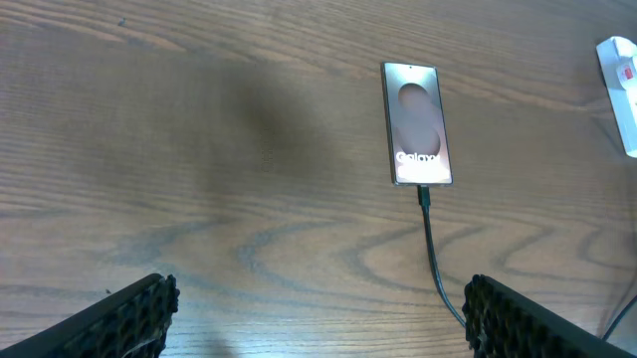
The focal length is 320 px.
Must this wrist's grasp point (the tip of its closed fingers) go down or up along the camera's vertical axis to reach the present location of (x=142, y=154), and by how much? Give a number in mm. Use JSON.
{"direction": "up", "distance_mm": 58}

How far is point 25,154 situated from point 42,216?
0.059 meters

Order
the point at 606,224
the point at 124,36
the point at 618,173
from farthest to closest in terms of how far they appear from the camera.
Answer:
the point at 618,173, the point at 606,224, the point at 124,36

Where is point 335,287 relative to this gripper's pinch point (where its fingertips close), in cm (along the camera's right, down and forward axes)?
(1.6, 7.7, 23.7)

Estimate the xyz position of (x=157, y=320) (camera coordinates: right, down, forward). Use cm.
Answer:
(-4.8, 4.2, 9.5)

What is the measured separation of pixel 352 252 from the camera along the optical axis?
0.347 metres

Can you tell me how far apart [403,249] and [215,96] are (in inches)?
10.47

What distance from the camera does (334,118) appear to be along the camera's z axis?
1.246ft

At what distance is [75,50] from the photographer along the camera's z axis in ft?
1.042

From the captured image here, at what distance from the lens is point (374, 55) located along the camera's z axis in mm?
420

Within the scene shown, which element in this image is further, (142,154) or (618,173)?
(618,173)

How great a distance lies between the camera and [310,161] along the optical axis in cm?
35.8

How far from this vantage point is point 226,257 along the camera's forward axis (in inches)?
12.20

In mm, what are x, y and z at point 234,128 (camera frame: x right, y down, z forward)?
(-92, -54, 343)

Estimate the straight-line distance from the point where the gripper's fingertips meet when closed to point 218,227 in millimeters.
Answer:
241

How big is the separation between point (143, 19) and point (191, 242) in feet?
0.808

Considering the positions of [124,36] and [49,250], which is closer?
[49,250]

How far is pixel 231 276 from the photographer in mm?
307

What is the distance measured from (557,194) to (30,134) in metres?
0.620

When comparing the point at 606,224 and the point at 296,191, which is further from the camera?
the point at 606,224

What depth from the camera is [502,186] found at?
1.399 ft

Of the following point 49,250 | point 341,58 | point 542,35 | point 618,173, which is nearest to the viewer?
point 49,250

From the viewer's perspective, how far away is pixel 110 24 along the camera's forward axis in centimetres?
33.5

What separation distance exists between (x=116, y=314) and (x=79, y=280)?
25.8 cm

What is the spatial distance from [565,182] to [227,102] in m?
0.474

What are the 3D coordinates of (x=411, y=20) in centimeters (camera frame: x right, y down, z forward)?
(12.7, -22.6, 45.5)

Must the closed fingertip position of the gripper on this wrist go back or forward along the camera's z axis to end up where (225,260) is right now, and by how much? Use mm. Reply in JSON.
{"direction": "forward", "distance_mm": 214}
